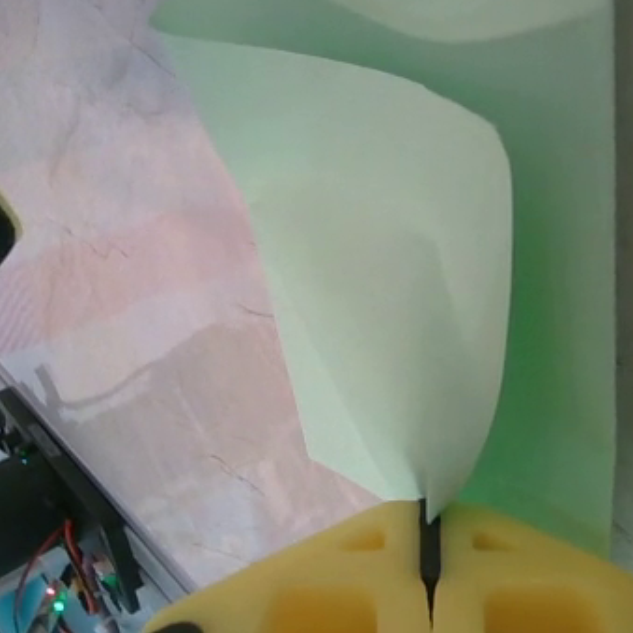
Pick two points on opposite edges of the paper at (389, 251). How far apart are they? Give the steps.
Actual size ≈ 6.6 cm
Edges: (322, 60), (468, 476)
Apparent size = √((468 − 322)² + (476 − 60)²) = 441 px
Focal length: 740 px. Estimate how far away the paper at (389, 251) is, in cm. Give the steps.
Distance from the camera = focal length × actual size / apparent size = 740 × 6.6 / 441 = 11.1 cm
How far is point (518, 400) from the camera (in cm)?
10.5
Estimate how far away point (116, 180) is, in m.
0.203
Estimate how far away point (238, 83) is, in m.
0.134
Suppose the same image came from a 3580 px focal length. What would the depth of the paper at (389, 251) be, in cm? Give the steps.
Distance from the camera = focal length × actual size / apparent size = 3580 × 6.6 / 441 = 53.6 cm
